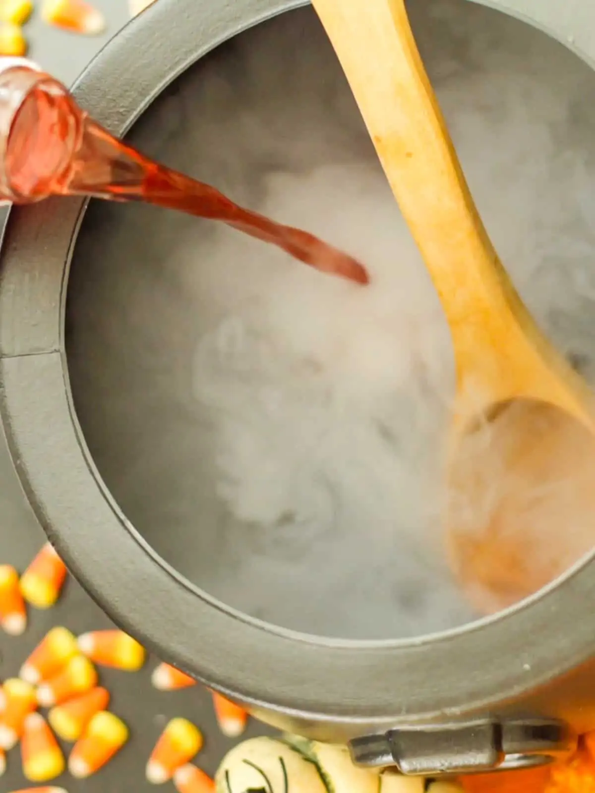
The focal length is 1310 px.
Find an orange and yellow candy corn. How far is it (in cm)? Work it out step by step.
Pixel: (113, 650)
Edges: (79, 640), (145, 658)
Apparent size = √((145 - 79)² + (658 - 640)²) = 68 px
Actual size ≈ 2.2 cm
Distance = focal length · actual size / apparent size = 1310 · 2.2 / 68 = 42.4 cm
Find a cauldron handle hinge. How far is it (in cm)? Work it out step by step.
Pixel: (465, 747)
Edges: (351, 753), (574, 739)
Apparent size = √((574 - 351)² + (753 - 739)²) = 223 px
Actual size ≈ 4.9 cm
Distance = focal length · actual size / apparent size = 1310 · 4.9 / 223 = 28.8 cm
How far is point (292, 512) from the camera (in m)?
0.352
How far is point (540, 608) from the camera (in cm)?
27.7
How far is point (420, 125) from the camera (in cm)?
30.1
